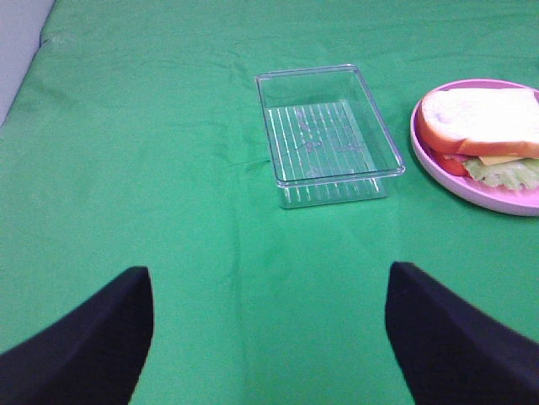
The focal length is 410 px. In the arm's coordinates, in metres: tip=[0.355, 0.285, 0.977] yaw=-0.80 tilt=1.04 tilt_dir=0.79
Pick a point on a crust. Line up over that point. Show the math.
Crust: at (442, 143)
Where the gripper would land: below the picture
Error right in the picture ≈ 0.188 m
Error up in the picture ≈ 0.264 m
Picture right, in the arm's axes = (cos(yaw), sin(yaw)) = (cos(-0.80), sin(-0.80)) = (0.697, -0.717)
Picture up, in the arm's axes = (-sin(yaw), cos(yaw)) = (0.717, 0.697)
Move = error right × picture right + error up × picture up = 0.188 × (0.697, -0.717) + 0.264 × (0.717, 0.697) = (0.320, 0.049) m
Target = tip + move = (0.355, 0.285) + (0.320, 0.049) = (0.675, 0.334) m
Length of the move = √(0.320² + 0.049²) = 0.324 m
Lined up to begin with (within 0.02 m)? 0.324 ≥ 0.02, so no
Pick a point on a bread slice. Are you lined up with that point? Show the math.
Bread slice: at (466, 121)
Where the gripper would land: below the picture
Error right in the picture ≈ 0.217 m
Error up in the picture ≈ 0.287 m
Picture right, in the arm's axes = (cos(yaw), sin(yaw)) = (cos(-0.80), sin(-0.80)) = (0.697, -0.717)
Picture up, in the arm's axes = (-sin(yaw), cos(yaw)) = (0.717, 0.697)
Move = error right × picture right + error up × picture up = 0.217 × (0.697, -0.717) + 0.287 × (0.717, 0.697) = (0.357, 0.044) m
Target = tip + move = (0.355, 0.285) + (0.357, 0.044) = (0.712, 0.329) m
Length of the move = √(0.357² + 0.044²) = 0.360 m
Lined up (within 0.02 m)? 0.360 ≥ 0.02, so no
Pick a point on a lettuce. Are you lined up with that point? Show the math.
Lettuce: at (517, 175)
Where the gripper would land: below the picture
Error right in the picture ≈ 0.266 m
Error up in the picture ≈ 0.237 m
Picture right, in the arm's axes = (cos(yaw), sin(yaw)) = (cos(-0.80), sin(-0.80)) = (0.697, -0.717)
Picture up, in the arm's axes = (-sin(yaw), cos(yaw)) = (0.717, 0.697)
Move = error right × picture right + error up × picture up = 0.266 × (0.697, -0.717) + 0.237 × (0.717, 0.697) = (0.355, -0.026) m
Target = tip + move = (0.355, 0.285) + (0.355, -0.026) = (0.710, 0.259) m
Length of the move = √(0.355² + (-0.026)²) = 0.356 m
Lined up (within 0.02 m)? 0.356 ≥ 0.02, so no
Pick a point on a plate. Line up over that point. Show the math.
Plate: at (517, 202)
Where the gripper would land: below the picture
Error right in the picture ≈ 0.248 m
Error up in the picture ≈ 0.195 m
Picture right, in the arm's axes = (cos(yaw), sin(yaw)) = (cos(-0.80), sin(-0.80)) = (0.697, -0.717)
Picture up, in the arm's axes = (-sin(yaw), cos(yaw)) = (0.717, 0.697)
Move = error right × picture right + error up × picture up = 0.248 × (0.697, -0.717) + 0.195 × (0.717, 0.697) = (0.313, -0.042) m
Target = tip + move = (0.355, 0.285) + (0.313, -0.042) = (0.668, 0.243) m
Length of the move = √(0.313² + (-0.042)²) = 0.316 m
Lined up to begin with (within 0.02 m)? 0.316 ≥ 0.02, so no
